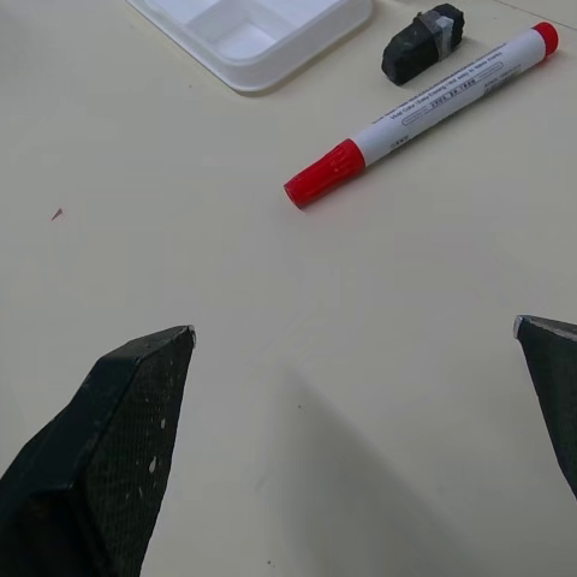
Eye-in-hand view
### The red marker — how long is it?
0.14 m.

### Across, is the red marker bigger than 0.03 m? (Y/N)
N.

